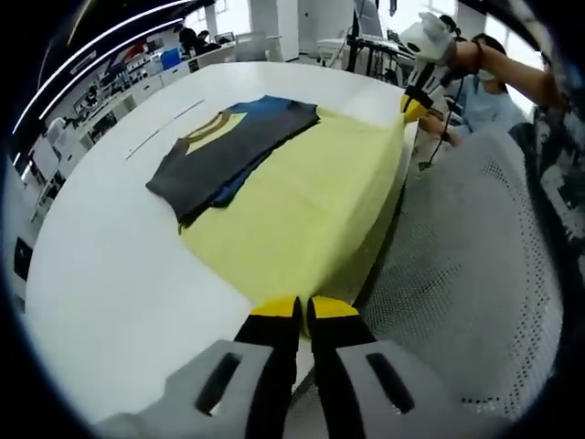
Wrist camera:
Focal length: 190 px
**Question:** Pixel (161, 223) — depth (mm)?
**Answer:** In this image, the depth of pixel (161, 223) is roughly 226 mm.

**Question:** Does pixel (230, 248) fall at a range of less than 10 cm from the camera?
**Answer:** No.

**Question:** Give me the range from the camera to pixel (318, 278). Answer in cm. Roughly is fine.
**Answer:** Looking through the camera, pixel (318, 278) is about 13 cm away.

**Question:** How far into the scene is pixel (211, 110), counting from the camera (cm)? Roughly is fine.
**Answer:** The estimated depth of pixel (211, 110) from the camera is 41 cm.

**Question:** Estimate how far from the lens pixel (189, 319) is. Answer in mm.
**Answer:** Measured from the camera, pixel (189, 319) is 159 mm away.

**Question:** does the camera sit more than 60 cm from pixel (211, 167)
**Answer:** No.

